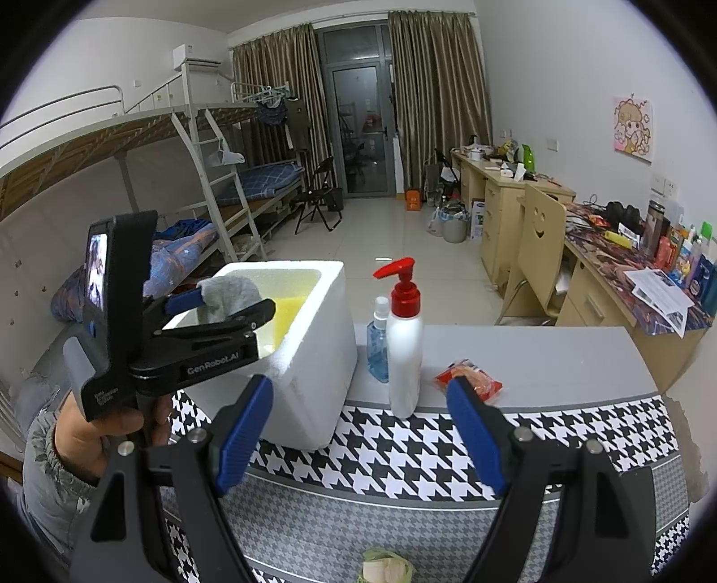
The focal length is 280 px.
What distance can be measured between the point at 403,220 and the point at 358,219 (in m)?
0.517

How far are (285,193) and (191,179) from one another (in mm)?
1149

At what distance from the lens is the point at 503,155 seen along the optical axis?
2074 mm

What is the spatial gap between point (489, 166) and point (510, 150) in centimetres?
57.4

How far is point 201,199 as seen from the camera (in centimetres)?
266.9

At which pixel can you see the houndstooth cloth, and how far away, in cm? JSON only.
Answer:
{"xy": [426, 453], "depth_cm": 27.8}

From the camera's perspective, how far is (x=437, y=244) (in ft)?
7.747

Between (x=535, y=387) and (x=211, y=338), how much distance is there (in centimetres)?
39.4

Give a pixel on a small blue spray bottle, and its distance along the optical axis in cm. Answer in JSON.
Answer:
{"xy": [379, 345], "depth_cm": 34.3}

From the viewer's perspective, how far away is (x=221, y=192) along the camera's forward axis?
2943 millimetres

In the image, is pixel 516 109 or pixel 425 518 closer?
pixel 425 518

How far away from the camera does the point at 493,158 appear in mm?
2104

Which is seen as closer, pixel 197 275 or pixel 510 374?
pixel 510 374

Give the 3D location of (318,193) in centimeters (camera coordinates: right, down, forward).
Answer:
(-44.1, -123.2, 283.0)

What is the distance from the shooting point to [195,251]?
1519 millimetres

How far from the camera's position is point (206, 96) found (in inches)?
90.57

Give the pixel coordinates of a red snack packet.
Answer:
(471, 379)

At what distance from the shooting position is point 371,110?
9.753 ft

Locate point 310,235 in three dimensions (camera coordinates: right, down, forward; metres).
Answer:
(-0.509, -0.732, 2.790)

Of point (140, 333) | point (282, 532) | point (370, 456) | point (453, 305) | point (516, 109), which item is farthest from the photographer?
point (516, 109)
